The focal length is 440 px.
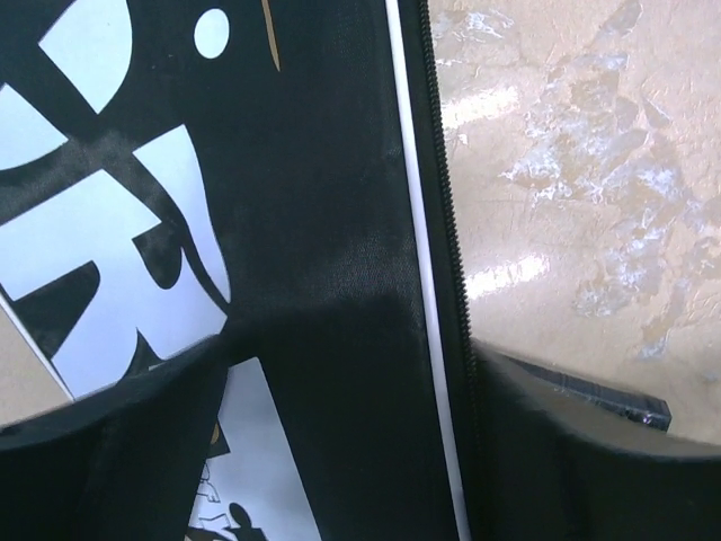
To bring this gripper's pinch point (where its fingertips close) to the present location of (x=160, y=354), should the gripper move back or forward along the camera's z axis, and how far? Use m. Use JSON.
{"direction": "forward", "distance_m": 0.021}

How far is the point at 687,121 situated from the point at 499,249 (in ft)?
0.43

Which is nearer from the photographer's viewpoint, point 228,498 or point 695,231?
point 228,498

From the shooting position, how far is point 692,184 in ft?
0.82

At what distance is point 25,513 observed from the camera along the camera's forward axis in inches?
2.42

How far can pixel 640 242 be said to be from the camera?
9.93 inches

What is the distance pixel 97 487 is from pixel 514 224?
0.22m

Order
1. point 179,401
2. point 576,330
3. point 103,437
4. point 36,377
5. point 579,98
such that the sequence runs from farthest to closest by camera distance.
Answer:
point 576,330 > point 579,98 > point 36,377 > point 179,401 > point 103,437

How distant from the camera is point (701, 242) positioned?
25.8cm

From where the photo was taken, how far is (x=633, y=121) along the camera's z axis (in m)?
0.24

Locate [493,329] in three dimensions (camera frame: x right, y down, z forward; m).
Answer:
(0.071, 0.031, 0.246)

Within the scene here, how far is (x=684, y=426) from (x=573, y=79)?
226 millimetres

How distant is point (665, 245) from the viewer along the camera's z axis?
10.03 inches

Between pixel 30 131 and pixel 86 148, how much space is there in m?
0.02

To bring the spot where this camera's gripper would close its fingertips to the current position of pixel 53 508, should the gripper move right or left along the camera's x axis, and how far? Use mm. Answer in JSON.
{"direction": "left", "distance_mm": 40}

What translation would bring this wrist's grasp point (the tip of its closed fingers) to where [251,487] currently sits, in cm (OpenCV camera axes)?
(-3.3, 5.1, 0.5)

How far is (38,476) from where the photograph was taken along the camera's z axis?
63mm

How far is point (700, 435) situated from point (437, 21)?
11.75 inches

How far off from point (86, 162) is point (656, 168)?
28.1 cm

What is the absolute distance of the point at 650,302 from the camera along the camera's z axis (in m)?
0.26

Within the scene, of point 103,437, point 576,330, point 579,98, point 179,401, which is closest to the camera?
point 103,437

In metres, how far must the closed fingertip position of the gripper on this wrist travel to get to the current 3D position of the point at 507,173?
0.14

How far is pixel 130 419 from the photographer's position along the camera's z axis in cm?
8.8

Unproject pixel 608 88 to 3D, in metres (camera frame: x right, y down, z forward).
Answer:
(0.130, -0.100, 0.235)

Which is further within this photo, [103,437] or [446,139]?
[446,139]

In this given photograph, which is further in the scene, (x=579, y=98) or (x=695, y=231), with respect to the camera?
(x=695, y=231)

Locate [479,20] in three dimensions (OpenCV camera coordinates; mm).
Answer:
(56, -128, 219)
